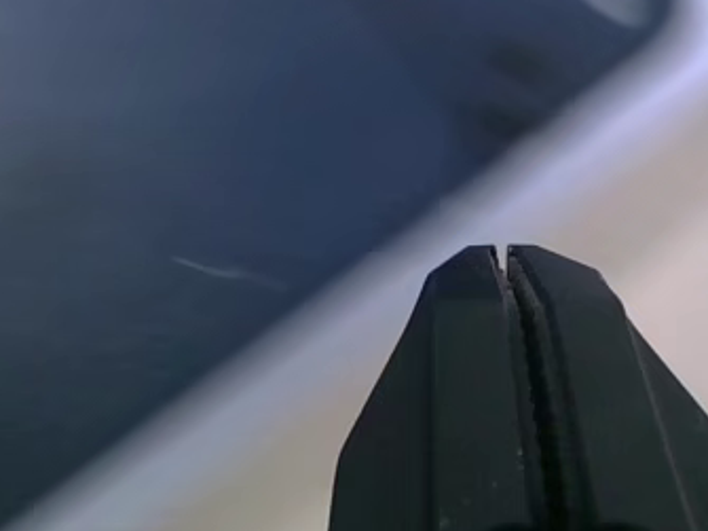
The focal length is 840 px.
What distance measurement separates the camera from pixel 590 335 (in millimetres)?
73

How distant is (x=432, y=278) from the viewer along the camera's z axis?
0.276 ft

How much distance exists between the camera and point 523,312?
0.266 ft

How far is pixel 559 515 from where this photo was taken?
0.062 m

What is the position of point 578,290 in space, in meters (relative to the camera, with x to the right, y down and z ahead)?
(0.022, 0.002, 0.079)

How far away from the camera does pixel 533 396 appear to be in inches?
2.81

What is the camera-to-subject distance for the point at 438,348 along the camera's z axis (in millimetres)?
73

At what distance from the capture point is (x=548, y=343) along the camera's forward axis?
0.074 metres

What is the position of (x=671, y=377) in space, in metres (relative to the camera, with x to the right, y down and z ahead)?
(0.028, 0.010, 0.072)

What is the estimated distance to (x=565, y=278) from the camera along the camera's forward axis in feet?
0.266

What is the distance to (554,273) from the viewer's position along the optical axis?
0.082 meters
